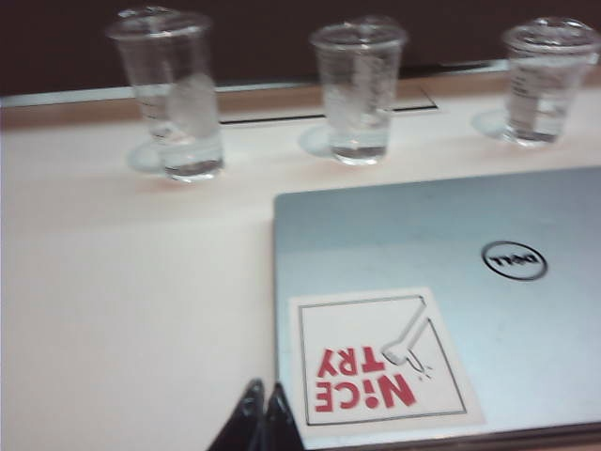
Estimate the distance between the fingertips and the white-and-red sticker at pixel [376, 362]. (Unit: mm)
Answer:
145
